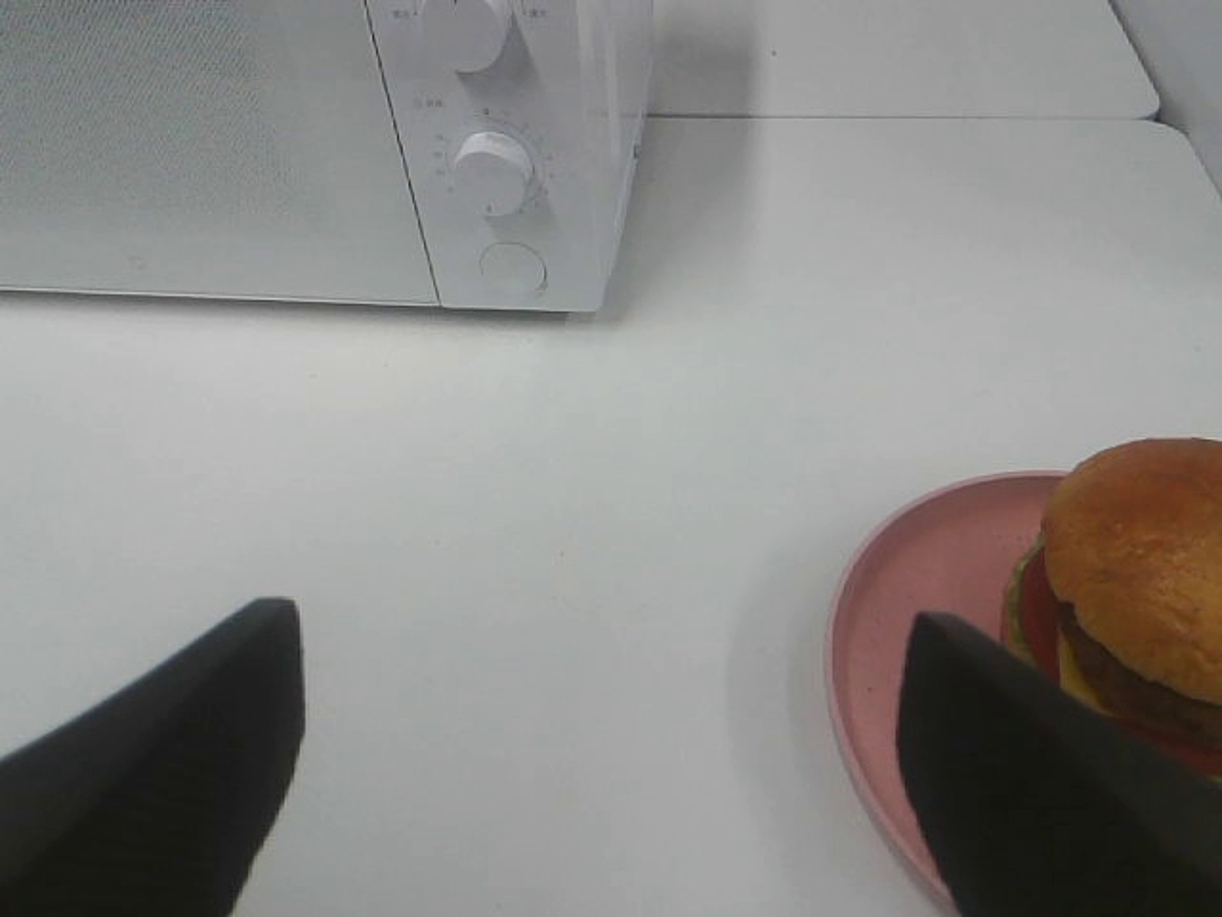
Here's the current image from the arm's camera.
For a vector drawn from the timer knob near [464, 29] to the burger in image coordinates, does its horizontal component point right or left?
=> Right
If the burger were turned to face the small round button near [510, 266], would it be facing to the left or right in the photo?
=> Left
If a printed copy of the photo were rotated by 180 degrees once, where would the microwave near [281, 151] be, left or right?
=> Right
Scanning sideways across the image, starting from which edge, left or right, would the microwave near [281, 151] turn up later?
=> Right
